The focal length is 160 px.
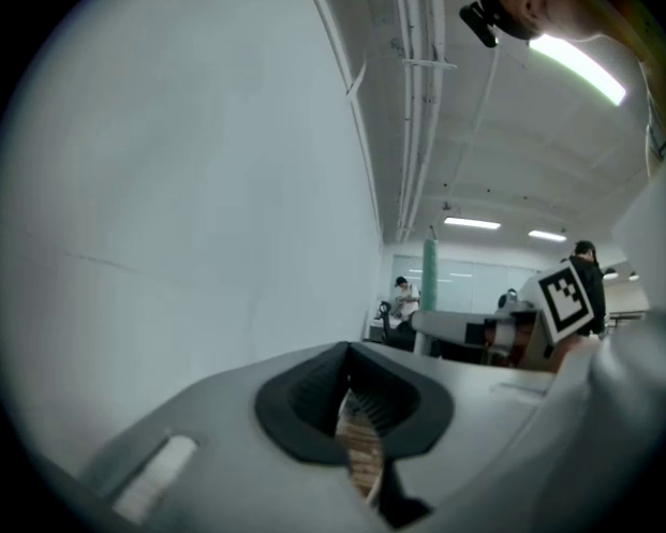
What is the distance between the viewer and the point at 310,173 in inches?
16.59

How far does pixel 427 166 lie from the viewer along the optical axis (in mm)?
1528

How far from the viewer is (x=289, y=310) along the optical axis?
408 millimetres

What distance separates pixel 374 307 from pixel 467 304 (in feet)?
7.724

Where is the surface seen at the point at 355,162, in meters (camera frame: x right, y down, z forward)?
(0.130, -0.625, 0.860)

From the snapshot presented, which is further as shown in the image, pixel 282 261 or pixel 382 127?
pixel 382 127

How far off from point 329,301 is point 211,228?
572 millimetres

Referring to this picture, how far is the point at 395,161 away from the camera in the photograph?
256.7 centimetres

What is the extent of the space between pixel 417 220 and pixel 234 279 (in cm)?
442.3

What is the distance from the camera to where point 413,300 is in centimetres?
299.8

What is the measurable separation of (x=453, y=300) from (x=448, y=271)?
28.08 inches

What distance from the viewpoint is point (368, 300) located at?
2065mm

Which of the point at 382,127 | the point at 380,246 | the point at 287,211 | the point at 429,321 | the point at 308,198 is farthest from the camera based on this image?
the point at 380,246

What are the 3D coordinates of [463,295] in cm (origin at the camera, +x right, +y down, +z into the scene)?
(313.9, 71.4, 318.9)

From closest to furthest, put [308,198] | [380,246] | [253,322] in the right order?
[253,322] < [308,198] < [380,246]

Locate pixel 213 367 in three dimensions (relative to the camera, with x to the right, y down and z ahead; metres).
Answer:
(-0.192, 0.162, 0.203)

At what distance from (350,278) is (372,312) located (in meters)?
2.141

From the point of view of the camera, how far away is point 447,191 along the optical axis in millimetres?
2846

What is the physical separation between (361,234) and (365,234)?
15.5cm

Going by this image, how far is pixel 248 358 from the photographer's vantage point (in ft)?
0.910

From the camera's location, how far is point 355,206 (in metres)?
0.954

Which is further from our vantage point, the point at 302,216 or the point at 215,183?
the point at 302,216

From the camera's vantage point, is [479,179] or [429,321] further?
[479,179]
